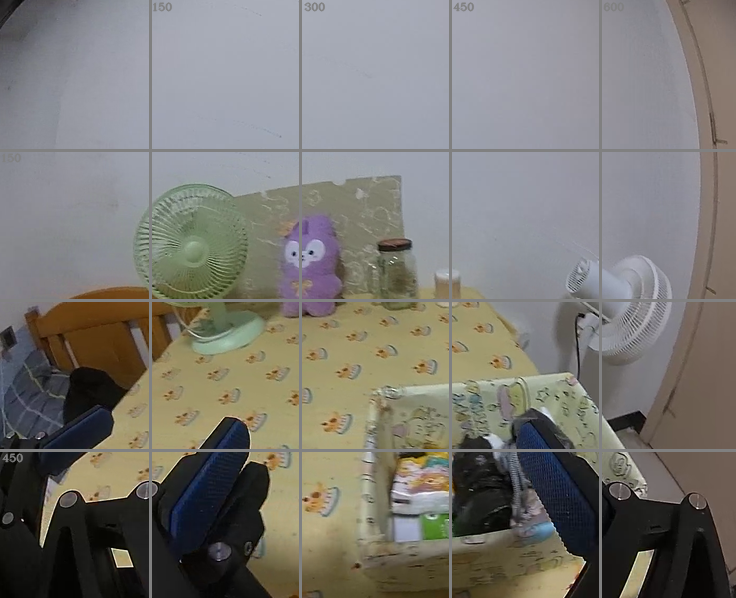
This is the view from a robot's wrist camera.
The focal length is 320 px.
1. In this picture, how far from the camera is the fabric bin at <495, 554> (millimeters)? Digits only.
134
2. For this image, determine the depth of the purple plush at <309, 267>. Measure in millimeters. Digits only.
672
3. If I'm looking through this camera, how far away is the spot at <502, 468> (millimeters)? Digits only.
208
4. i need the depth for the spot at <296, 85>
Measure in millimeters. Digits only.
622
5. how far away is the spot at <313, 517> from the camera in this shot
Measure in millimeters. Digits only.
251
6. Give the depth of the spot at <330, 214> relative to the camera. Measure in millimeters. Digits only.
736
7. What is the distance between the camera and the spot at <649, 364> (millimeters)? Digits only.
878
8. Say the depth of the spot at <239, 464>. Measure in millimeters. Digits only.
93
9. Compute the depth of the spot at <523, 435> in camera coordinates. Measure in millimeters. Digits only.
97
